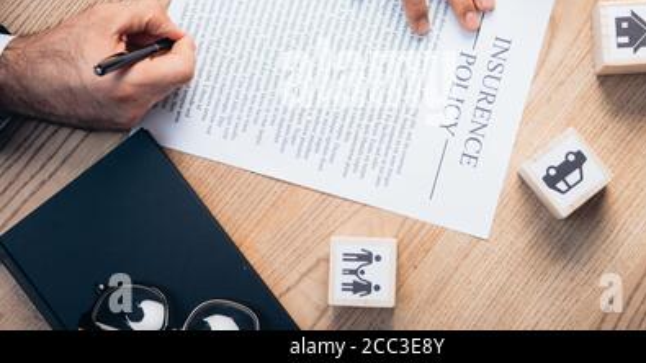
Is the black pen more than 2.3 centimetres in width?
no
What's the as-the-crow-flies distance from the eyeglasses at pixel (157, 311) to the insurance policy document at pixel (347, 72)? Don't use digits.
twenty-four centimetres
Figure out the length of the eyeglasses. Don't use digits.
thirteen centimetres
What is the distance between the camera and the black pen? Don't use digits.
ninety-four centimetres
